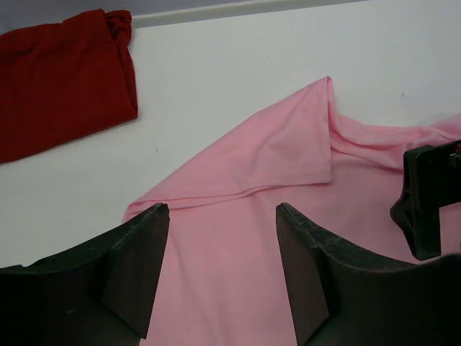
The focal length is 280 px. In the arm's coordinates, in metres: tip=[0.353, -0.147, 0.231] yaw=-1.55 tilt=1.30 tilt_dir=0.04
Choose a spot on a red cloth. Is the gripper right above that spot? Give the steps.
Red cloth: pixel (68, 88)
Spot straight below the gripper: (241, 258)
Gap right in the image ≈ -0.258 m
Gap up in the image ≈ 0.249 m
Image right, in the arm's axes = (cos(yaw), sin(yaw)) = (cos(-1.55), sin(-1.55)) = (0.021, -1.000)
Image up, in the arm's axes = (-sin(yaw), cos(yaw)) = (1.000, 0.021)
Move = gap right × image right + gap up × image up = -0.258 × (0.021, -1.000) + 0.249 × (1.000, 0.021) = (0.244, 0.263) m
Target = tip + move = (0.353, -0.147) + (0.244, 0.263) = (0.597, 0.116) m
Length of the move = √(0.244² + 0.263²) = 0.359 m
Lined up (within 0.02 m)? 0.359 ≥ 0.02, so no
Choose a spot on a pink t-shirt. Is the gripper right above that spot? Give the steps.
Pink t-shirt: pixel (300, 154)
Spot straight below the gripper: (241, 258)
Gap right in the image ≈ 0.080 m
Gap up in the image ≈ 0.126 m
Image right, in the arm's axes = (cos(yaw), sin(yaw)) = (cos(-1.55), sin(-1.55)) = (0.021, -1.000)
Image up, in the arm's axes = (-sin(yaw), cos(yaw)) = (1.000, 0.021)
Move = gap right × image right + gap up × image up = 0.080 × (0.021, -1.000) + 0.126 × (1.000, 0.021) = (0.128, -0.077) m
Target = tip + move = (0.353, -0.147) + (0.128, -0.077) = (0.481, -0.224) m
Length of the move = √(0.128² + (-0.077)²) = 0.149 m
Lined up (within 0.02 m)? 0.149 ≥ 0.02, so no
